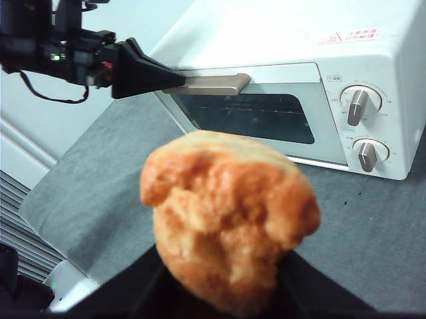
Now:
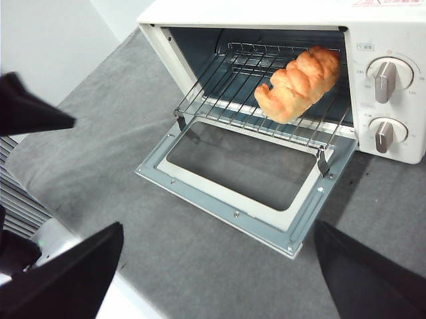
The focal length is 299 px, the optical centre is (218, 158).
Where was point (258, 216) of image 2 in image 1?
hidden
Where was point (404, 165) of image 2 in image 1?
[393, 181]
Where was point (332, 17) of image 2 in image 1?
[302, 55]
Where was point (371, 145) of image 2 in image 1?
[358, 165]
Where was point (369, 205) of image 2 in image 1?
[365, 224]
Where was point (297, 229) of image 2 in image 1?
hidden
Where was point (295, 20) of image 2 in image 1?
[270, 60]
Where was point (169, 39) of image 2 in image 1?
hidden
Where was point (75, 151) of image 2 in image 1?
[84, 193]
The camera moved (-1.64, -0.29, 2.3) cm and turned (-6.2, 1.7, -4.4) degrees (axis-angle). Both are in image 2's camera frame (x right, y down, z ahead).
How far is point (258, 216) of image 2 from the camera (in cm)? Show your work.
Match in image 1: hidden, so can't triangulate
Estimated depth: about 36.3 cm
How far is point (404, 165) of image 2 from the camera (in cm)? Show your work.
Match in image 1: (393, 181)
Lens distortion: small
With the camera's turn undone = (393, 181) rotated by (6.2, -1.7, 4.4) degrees = (380, 161)
Parallax in x = 380 - 404 = -24 px
Pixels from centre = 380 - 218 = 162 px
Depth = (focal length * move right - pixels from centre * move ahead) / parallax = (299 * (-1.64) - 162 * 2.3) / (-24) = (-490.36 - 372.6) / (-24) = -862.96 / (-24) = 36.0 cm
